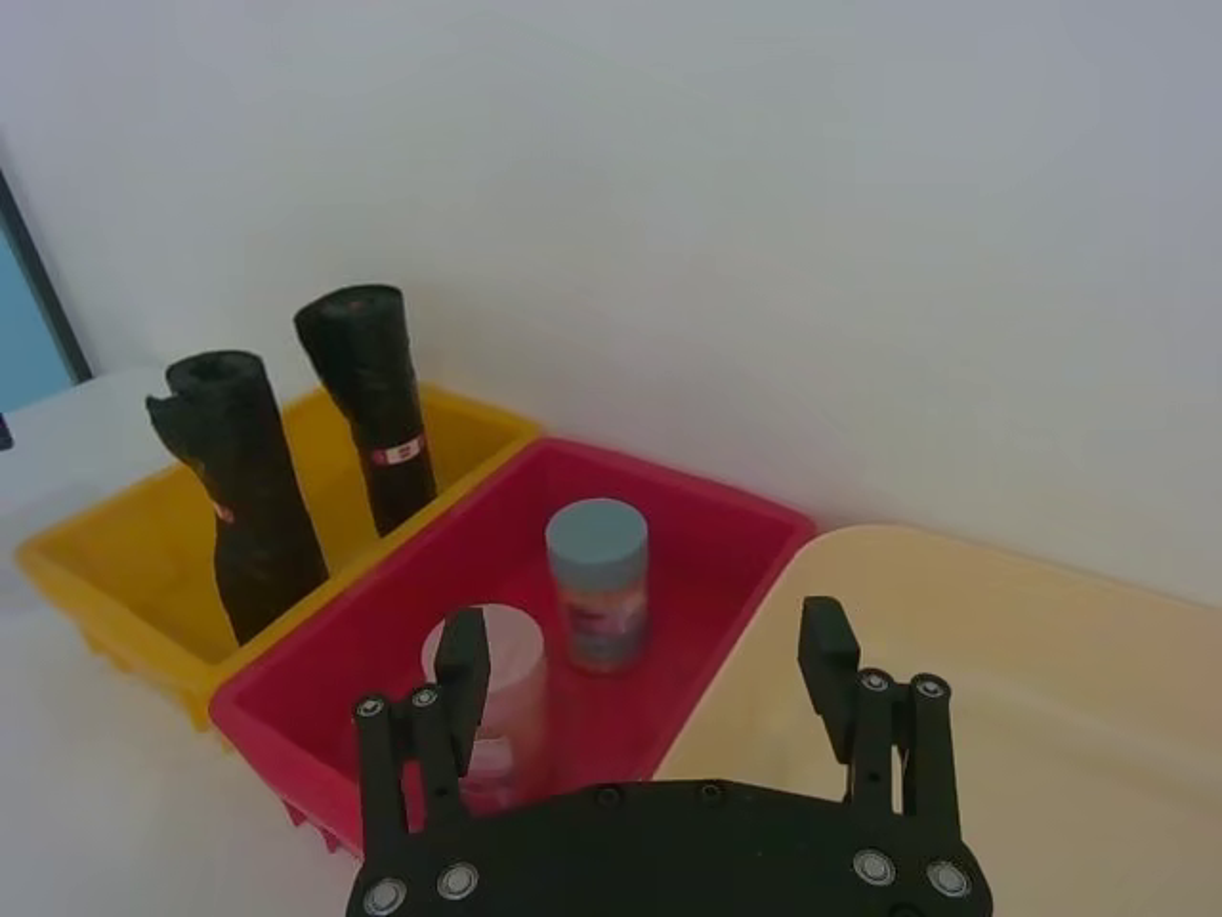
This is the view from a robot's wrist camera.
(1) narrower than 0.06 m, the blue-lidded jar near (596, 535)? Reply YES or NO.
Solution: YES.
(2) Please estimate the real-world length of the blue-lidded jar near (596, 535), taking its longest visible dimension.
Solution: 0.088 m.
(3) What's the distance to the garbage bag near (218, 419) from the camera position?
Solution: 0.324 m.
